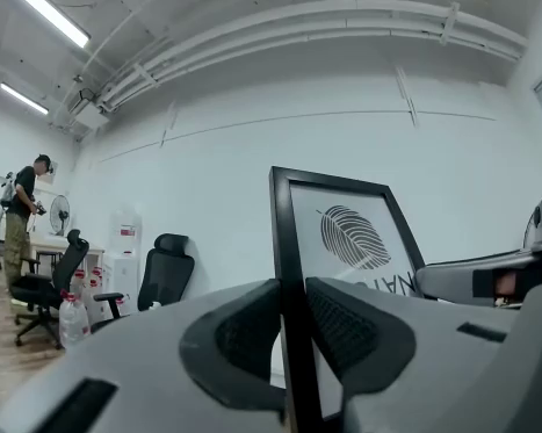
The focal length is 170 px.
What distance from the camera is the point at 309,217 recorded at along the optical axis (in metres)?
0.139

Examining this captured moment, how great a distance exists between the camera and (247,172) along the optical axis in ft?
4.427

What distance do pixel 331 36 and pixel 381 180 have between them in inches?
49.38

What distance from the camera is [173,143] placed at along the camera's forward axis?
5.744 feet

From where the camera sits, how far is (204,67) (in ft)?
6.047

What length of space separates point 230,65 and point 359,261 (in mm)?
2482

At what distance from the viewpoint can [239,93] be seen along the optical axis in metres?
1.520

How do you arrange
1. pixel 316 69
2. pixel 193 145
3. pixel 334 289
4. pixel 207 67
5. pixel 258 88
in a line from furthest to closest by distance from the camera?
pixel 207 67 > pixel 193 145 > pixel 258 88 > pixel 316 69 > pixel 334 289

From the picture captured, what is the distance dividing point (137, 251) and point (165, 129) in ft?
4.792

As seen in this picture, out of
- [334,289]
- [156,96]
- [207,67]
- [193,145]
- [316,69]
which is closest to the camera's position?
[334,289]

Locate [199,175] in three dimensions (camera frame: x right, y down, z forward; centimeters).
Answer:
(-66.2, -35.8, 153.1)

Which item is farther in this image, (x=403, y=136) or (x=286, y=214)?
(x=403, y=136)

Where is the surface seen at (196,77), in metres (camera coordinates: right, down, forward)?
(-1.057, -1.828, 1.860)

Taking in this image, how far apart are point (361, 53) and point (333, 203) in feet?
6.514

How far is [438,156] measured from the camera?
850 mm

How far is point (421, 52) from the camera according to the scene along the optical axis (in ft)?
2.916

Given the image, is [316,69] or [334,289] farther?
[316,69]

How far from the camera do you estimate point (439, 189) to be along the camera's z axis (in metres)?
0.842

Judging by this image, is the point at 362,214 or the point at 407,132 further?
the point at 407,132

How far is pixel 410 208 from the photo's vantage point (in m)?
0.912

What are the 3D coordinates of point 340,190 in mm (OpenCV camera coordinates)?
(65, -23, 153)

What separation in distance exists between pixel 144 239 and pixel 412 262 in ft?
7.183

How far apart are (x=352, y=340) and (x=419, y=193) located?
1250mm
